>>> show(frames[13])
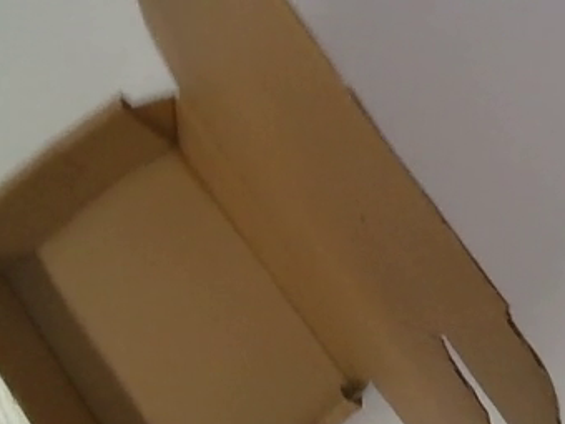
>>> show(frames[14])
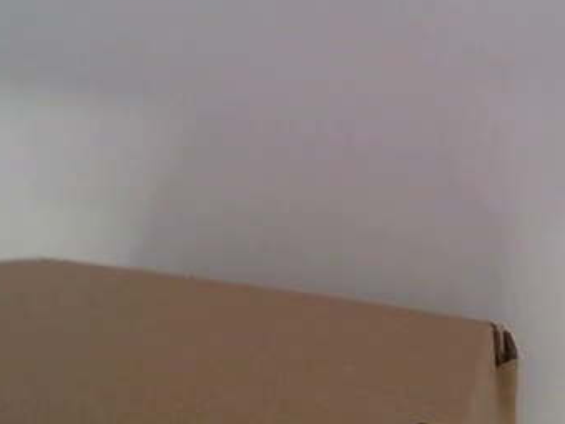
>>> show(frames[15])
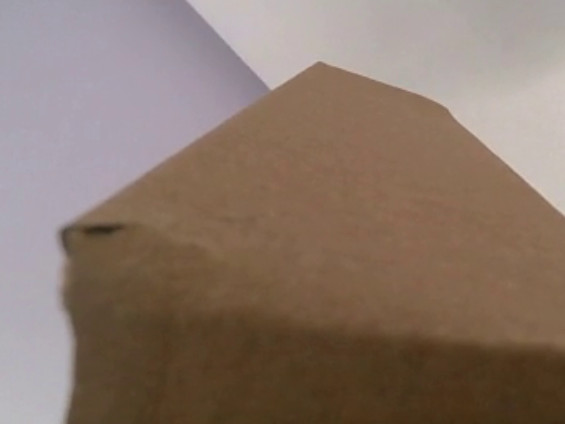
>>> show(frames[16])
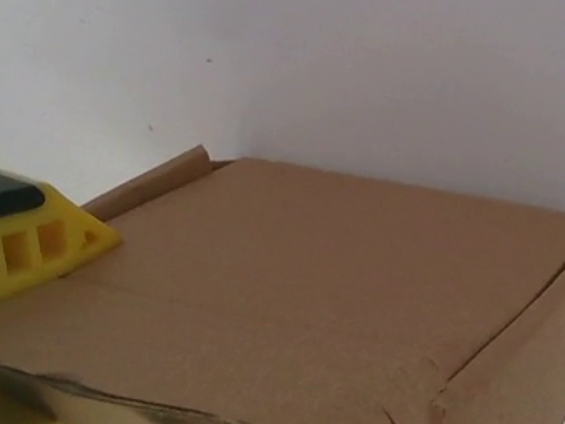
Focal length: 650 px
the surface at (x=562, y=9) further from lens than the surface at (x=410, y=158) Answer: No
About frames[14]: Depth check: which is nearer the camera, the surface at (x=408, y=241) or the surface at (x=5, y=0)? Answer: The surface at (x=408, y=241)
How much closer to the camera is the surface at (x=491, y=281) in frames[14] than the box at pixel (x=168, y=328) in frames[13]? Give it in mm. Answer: 74mm
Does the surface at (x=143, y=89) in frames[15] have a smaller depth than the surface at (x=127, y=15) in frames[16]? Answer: No
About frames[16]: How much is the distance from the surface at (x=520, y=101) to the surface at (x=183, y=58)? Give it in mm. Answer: Around 138mm
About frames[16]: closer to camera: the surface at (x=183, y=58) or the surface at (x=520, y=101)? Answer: The surface at (x=520, y=101)
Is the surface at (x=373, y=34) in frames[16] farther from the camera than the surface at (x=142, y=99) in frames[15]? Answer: No
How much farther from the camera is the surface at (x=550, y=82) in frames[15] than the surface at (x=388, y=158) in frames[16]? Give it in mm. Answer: 54mm
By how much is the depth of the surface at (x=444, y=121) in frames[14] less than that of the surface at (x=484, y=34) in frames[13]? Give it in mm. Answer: 65mm
